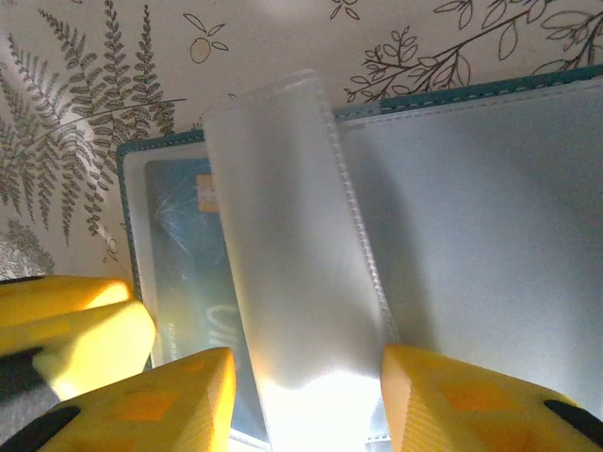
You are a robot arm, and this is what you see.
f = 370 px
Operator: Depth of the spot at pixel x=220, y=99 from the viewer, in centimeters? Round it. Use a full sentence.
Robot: The z-distance from the camera to the spot at pixel x=220, y=99 is 12 centimeters.
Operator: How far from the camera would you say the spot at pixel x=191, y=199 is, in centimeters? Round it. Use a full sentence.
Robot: The spot at pixel x=191, y=199 has a depth from the camera of 12 centimeters.
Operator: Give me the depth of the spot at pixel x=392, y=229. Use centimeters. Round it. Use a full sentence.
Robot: The spot at pixel x=392, y=229 lies at roughly 9 centimeters from the camera.
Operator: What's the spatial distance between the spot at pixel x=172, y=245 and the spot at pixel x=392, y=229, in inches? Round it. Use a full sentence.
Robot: Between the spot at pixel x=172, y=245 and the spot at pixel x=392, y=229, the distance is 3 inches.
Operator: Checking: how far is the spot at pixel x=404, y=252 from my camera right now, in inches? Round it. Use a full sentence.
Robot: Measured from the camera, the spot at pixel x=404, y=252 is 4 inches away.
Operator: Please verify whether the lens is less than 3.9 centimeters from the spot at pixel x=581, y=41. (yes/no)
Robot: No.
